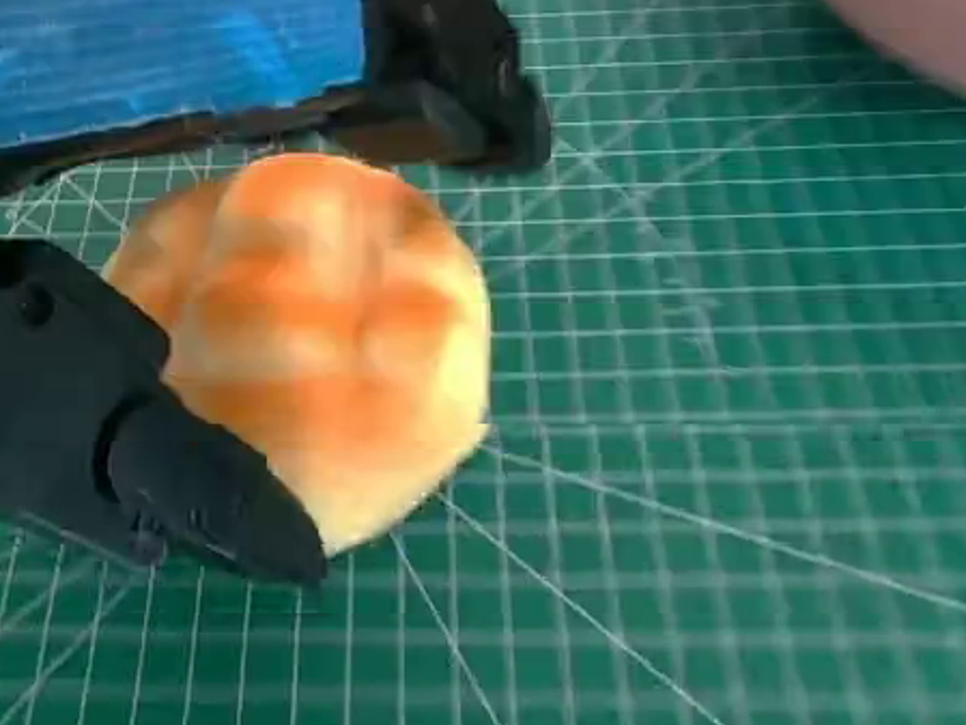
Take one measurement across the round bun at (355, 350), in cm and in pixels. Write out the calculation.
Real span ≈ 6.9 cm
Edges: (197, 185), (462, 462)
Apparent span = √((462 - 197)² + (462 - 185)²) = 383 px
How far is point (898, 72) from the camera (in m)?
0.21
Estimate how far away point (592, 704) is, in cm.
14.5
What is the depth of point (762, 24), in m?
0.22
